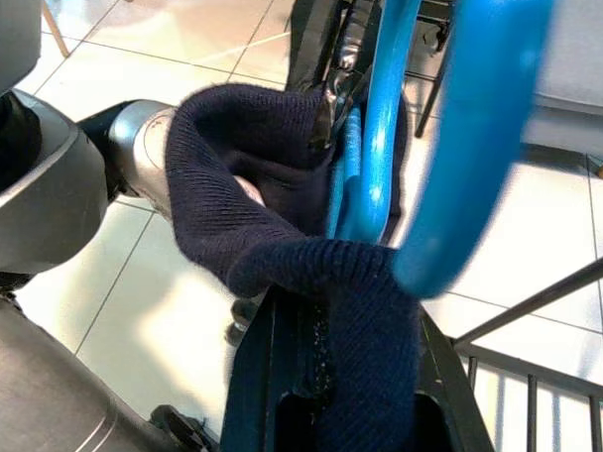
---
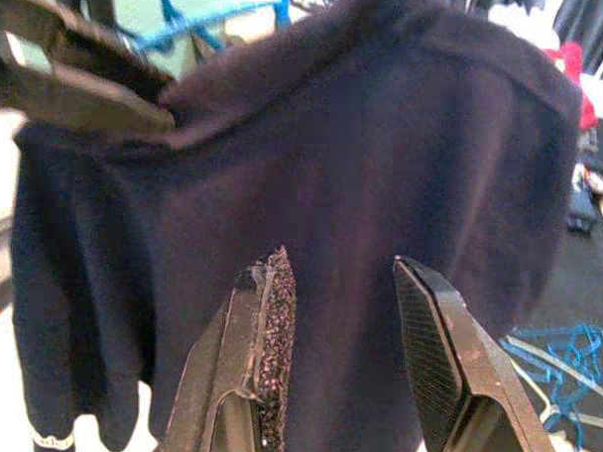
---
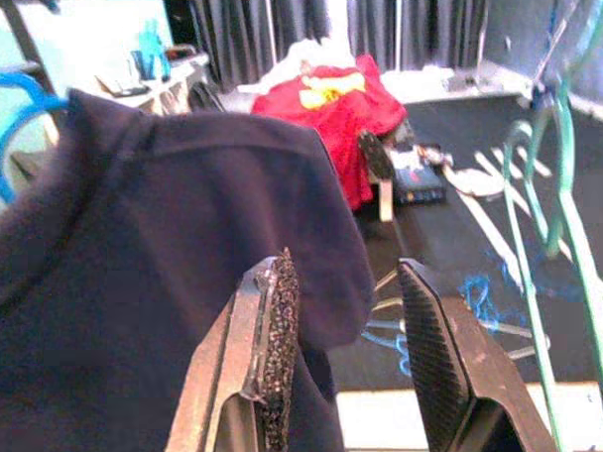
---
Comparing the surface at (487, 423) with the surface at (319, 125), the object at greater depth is the surface at (319, 125).
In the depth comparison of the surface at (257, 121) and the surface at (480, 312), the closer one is the surface at (257, 121).
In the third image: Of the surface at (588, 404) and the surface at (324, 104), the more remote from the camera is the surface at (324, 104).
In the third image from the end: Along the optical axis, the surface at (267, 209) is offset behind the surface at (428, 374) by 26mm.
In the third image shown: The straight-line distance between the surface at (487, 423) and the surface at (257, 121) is 242mm.
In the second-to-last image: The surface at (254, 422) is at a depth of 68mm.
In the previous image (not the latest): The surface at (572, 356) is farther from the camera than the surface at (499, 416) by 907mm.
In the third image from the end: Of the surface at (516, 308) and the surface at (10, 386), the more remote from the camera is the surface at (516, 308).
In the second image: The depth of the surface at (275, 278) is 91mm.
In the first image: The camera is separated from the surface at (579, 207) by 1013mm.
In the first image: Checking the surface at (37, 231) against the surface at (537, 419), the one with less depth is the surface at (37, 231).
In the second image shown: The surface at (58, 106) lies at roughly 156mm from the camera.
